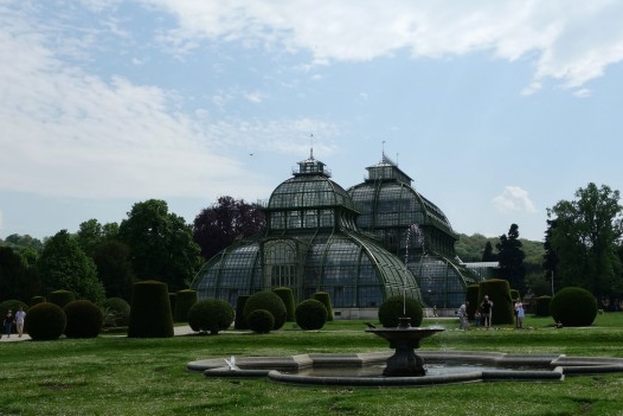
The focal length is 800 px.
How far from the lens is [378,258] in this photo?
56.9 metres

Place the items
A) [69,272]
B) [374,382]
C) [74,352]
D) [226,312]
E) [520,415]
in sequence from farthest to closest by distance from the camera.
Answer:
[69,272]
[226,312]
[74,352]
[374,382]
[520,415]

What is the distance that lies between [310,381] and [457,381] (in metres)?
3.08

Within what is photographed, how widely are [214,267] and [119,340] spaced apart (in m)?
29.3

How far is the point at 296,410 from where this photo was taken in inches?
509

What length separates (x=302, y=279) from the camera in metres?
57.8

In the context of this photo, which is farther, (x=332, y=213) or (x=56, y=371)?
(x=332, y=213)

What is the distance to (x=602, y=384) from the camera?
15899 mm

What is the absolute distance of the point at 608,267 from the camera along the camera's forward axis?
71051 millimetres

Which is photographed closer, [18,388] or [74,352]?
[18,388]

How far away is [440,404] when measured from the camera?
1351 centimetres

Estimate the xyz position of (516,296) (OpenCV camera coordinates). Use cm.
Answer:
(1553, 674, 6038)

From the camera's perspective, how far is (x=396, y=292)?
56067 millimetres

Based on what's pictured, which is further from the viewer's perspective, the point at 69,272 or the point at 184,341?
the point at 69,272

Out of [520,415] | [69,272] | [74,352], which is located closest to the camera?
[520,415]

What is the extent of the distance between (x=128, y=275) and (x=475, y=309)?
3405 centimetres

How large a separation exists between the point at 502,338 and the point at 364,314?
24907 mm

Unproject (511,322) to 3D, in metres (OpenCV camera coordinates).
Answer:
(10.20, 5.89, 40.78)

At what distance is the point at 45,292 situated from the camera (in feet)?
190

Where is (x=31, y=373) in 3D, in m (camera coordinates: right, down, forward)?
(-7.18, 4.26, 20.46)

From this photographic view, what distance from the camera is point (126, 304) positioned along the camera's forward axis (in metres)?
48.5

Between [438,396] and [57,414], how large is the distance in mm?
6672

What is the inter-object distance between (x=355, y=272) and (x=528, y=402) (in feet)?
140
